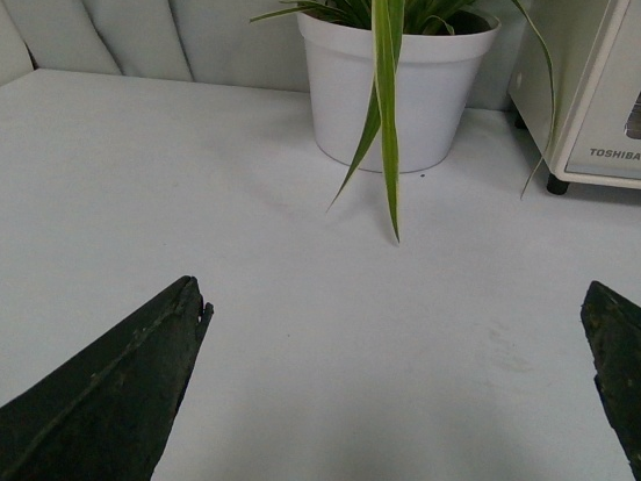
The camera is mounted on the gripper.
<question>How far must I translate sideways so my jaws align with the oven located at (623,52)?</question>
<answer>18.3 cm to the right</answer>
<question>find the forward offset of the oven located at (623,52) from the fingertips along the gripper's axis</question>
<answer>24.9 cm</answer>
<question>How far above or below the gripper's pointing line is the oven located at (623,52) in the wrist camera image?</question>
<answer>0.2 cm up</answer>
